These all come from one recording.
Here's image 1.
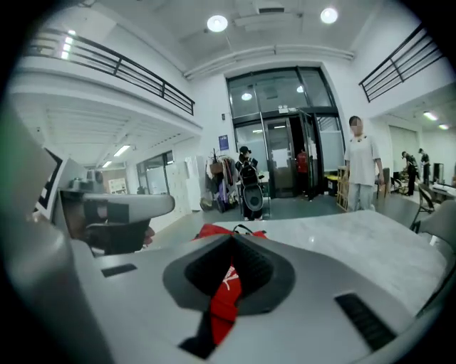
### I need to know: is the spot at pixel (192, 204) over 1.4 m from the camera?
yes

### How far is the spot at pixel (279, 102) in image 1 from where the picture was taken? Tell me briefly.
Depth: 2.76 m.

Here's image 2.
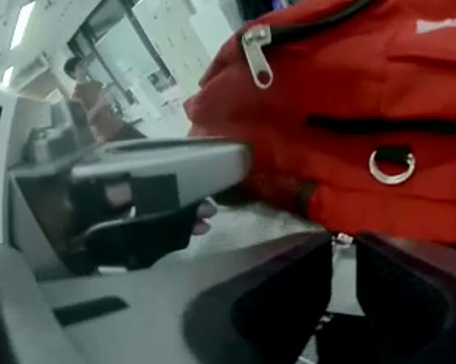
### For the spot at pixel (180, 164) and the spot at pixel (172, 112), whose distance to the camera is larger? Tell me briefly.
I think the spot at pixel (172, 112).

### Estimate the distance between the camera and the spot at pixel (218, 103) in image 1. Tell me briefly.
Depth: 2.99 m.

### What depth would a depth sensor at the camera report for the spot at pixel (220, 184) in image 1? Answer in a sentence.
The camera is 2.82 m from the spot at pixel (220, 184) in image 1.

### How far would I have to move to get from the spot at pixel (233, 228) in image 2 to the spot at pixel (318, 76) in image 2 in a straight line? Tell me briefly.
Approximately 0.16 m.

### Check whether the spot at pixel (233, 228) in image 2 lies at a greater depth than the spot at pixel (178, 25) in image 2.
no

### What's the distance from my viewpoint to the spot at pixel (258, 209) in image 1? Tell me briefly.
Approximately 1.92 m.

